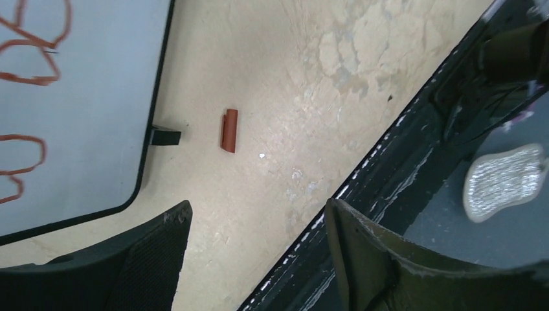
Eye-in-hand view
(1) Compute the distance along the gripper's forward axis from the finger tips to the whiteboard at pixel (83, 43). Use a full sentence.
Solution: In the pointing direction, the distance still to close between the jaws and the whiteboard is 7.8 cm.
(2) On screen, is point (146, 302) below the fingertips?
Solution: Yes.
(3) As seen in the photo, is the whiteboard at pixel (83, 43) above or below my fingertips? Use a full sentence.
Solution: In the photo, the whiteboard at pixel (83, 43) is above the fingertips.
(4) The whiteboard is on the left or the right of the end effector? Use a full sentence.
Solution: To center on the whiteboard, the arm must translate left.
